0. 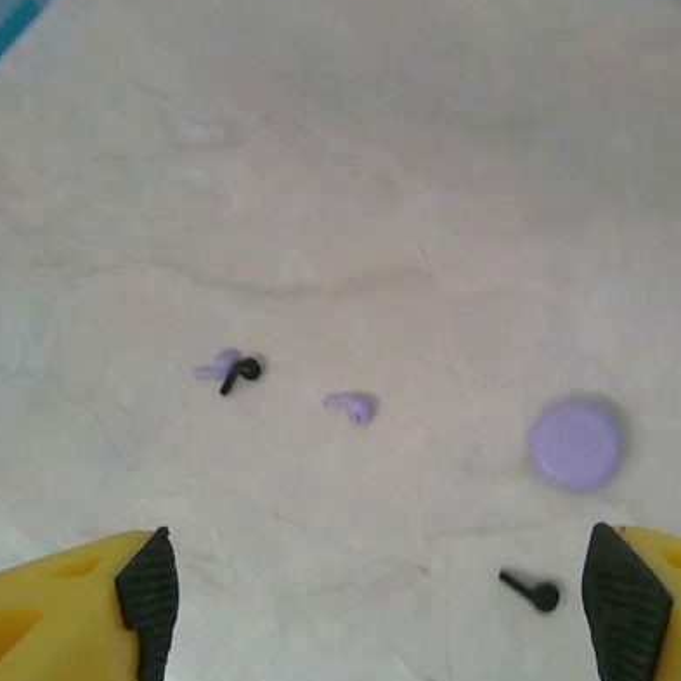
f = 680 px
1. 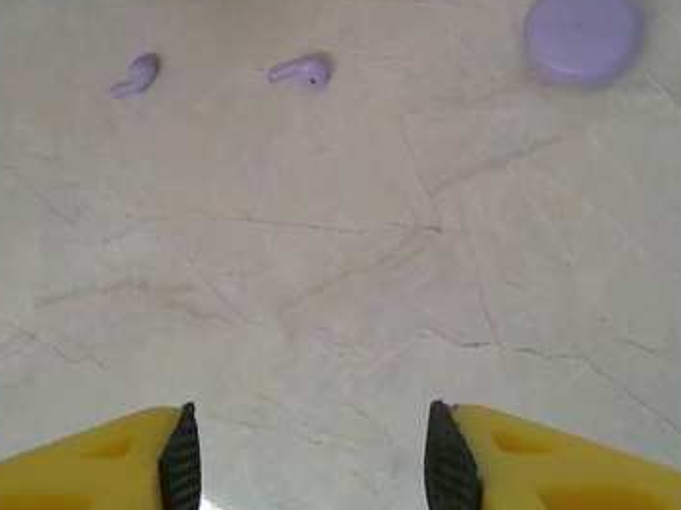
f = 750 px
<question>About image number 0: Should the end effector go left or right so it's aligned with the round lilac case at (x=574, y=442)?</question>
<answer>right</answer>
